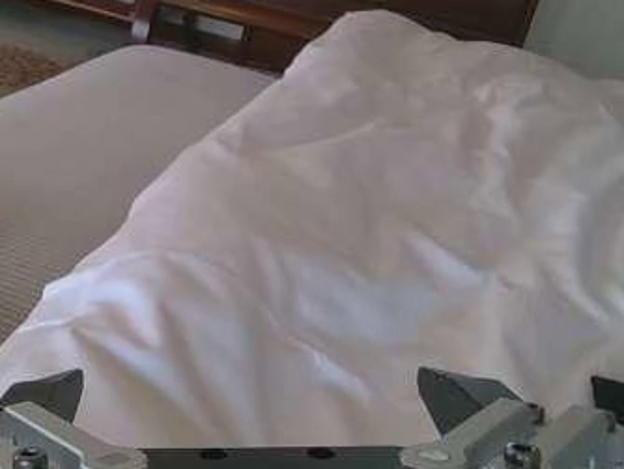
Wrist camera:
> What's the camera depth reading for the spot at pixel 279,440? Answer in a sentence.
The camera sees the spot at pixel 279,440 at a depth of 35.2 centimeters.
> Depth comparison between the spot at pixel 456,187 and the spot at pixel 604,32: which is farther? Answer in a sentence.
Of the spot at pixel 456,187 and the spot at pixel 604,32, the camera is farther from the spot at pixel 604,32.
> Quick one: the spot at pixel 71,111 nearer the lens than the spot at pixel 21,28? True or false?
True
> Tell me the distance between the spot at pixel 129,279 and the spot at pixel 71,111. Answer in a sentence.
The spot at pixel 129,279 and the spot at pixel 71,111 sit about 89.1 centimeters from each other.
> How far apart are the spot at pixel 456,187 and the spot at pixel 600,223 in real space, point to point? Answer in a sentence.
The actual distance between the spot at pixel 456,187 and the spot at pixel 600,223 is close to 13.5 centimeters.
> camera to the spot at pixel 129,279 distance pls
Answer in a sentence.
In this image, the depth of the spot at pixel 129,279 is roughly 38.7 centimeters.
> depth of the spot at pixel 600,223
Answer in a sentence.
The image puts the spot at pixel 600,223 at a depth of 74.0 centimeters.
